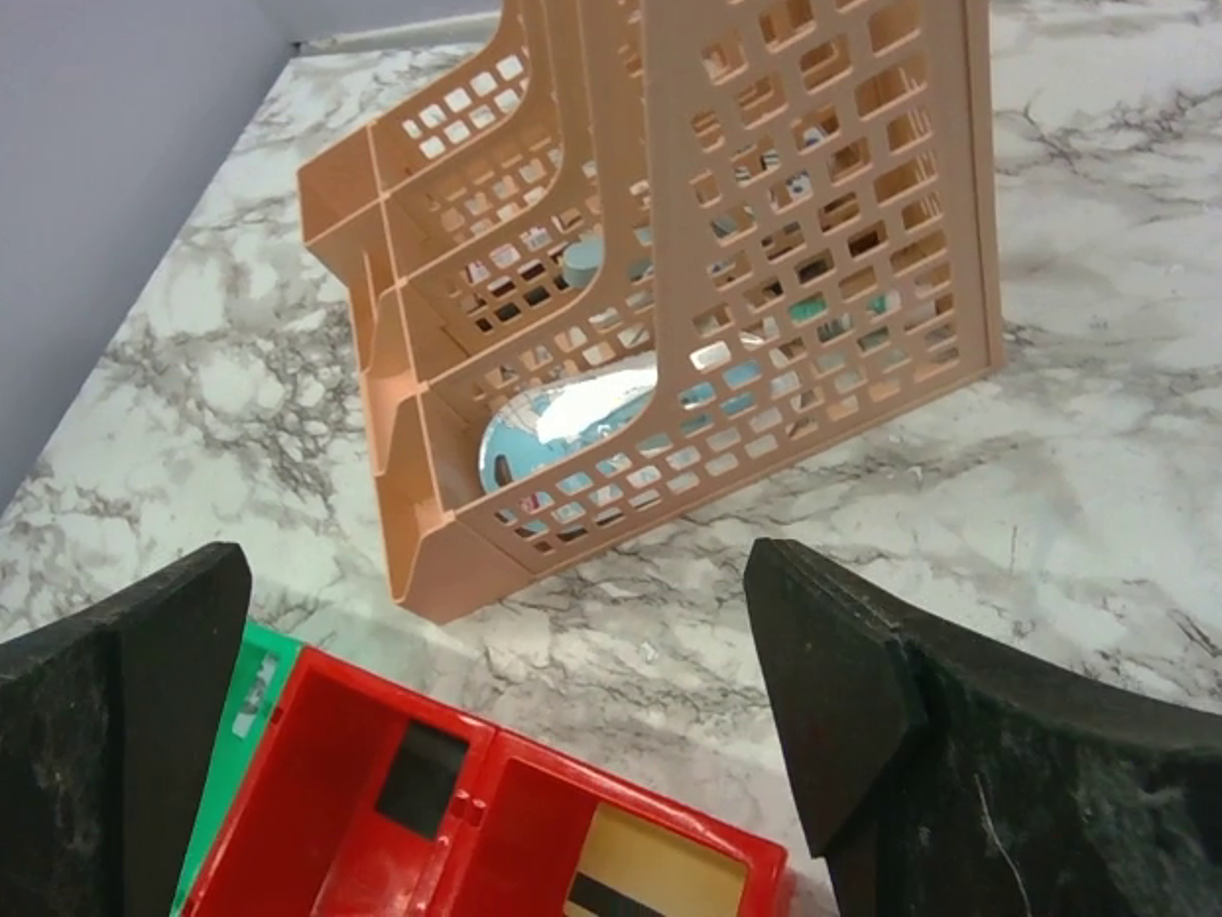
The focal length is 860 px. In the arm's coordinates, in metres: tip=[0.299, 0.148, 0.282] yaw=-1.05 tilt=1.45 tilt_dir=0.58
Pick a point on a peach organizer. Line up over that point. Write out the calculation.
Peach organizer: pixel (719, 119)
Going straight down, the gripper lands at: (808, 797)
Gap right in the picture ≈ 0.045 m, after correcting for the viewing angle (in raw pixels, the point is left of the landing spot)
Gap up in the picture ≈ 0.153 m
Picture right, in the arm's axes = (cos(yaw), sin(yaw)) = (cos(-1.05), sin(-1.05)) = (0.498, -0.867)
Picture up, in the arm's axes = (-sin(yaw), cos(yaw)) = (0.867, 0.498)
Move = gap right × picture right + gap up × picture up = 0.045 × (0.498, -0.867) + 0.153 × (0.867, 0.498) = (0.155, 0.037) m
New position = tip + move = (0.299, 0.148) + (0.155, 0.037) = (0.454, 0.185) m
Distance to move = √(0.155² + 0.037²) = 0.159 m
Already lined up (within 0.02 m)? 0.159 ≥ 0.02, so no
